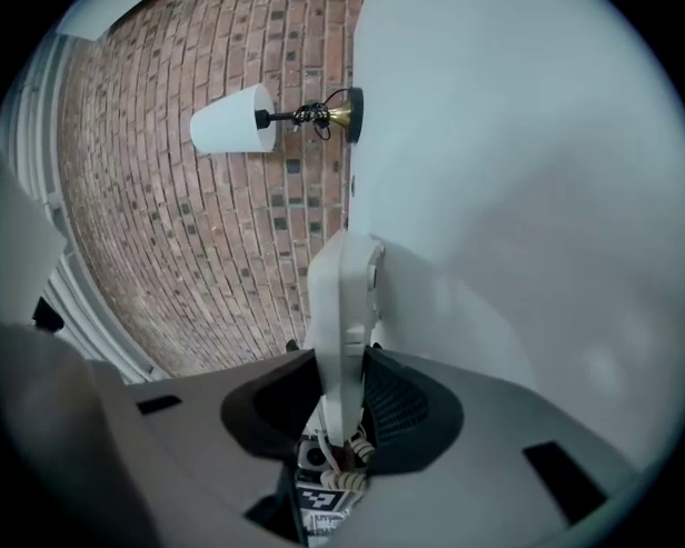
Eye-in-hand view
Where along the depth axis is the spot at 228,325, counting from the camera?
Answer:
741 millimeters
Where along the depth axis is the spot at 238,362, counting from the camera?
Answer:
937 millimeters
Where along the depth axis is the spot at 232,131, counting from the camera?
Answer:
236 millimeters
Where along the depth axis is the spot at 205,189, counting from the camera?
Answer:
417 millimeters
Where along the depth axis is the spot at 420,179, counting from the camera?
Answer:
129 millimeters
